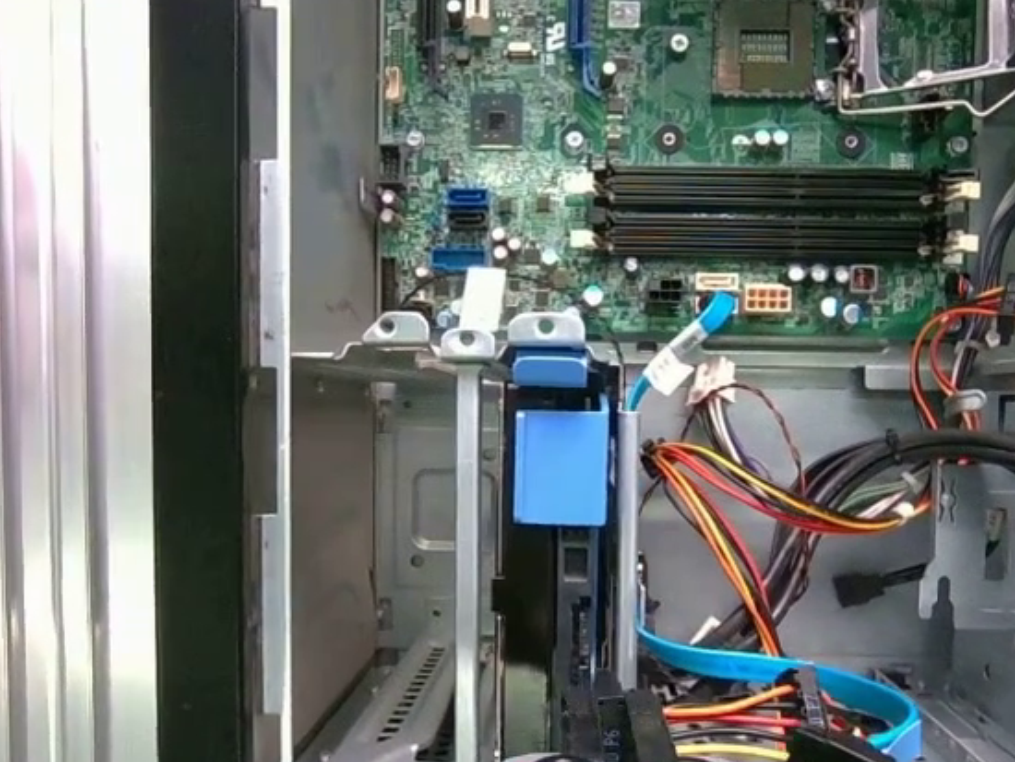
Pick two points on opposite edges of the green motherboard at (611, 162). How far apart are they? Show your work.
Actual size ≈ 24.0 cm
Edges: (383, 161), (969, 165)
Apparent size = √((969 - 383)² + (165 - 161)²) = 586 px
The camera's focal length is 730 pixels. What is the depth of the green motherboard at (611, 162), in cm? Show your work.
Distance = focal length × actual size / apparent size = 730 × 24.0 / 586 = 29.9 cm
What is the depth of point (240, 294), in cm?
15.1
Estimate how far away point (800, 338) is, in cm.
30.6
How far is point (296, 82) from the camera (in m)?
0.23
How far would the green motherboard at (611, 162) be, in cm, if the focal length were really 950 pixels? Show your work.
Distance = focal length × actual size / apparent size = 950 × 24.0 / 586 = 38.9 cm
